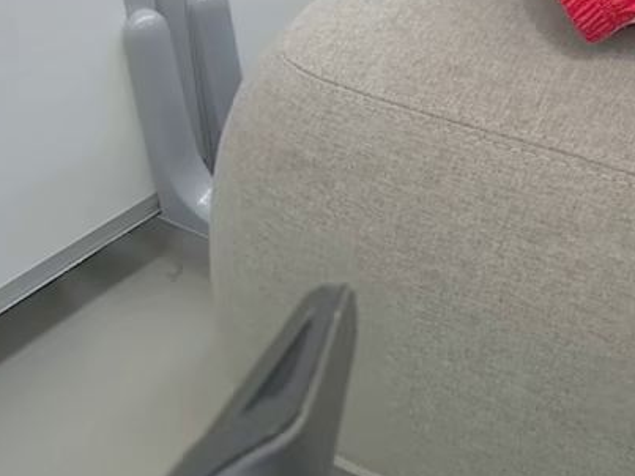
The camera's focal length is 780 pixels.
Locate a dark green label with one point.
dark green label not found
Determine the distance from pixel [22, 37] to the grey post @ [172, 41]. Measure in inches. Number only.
5.4
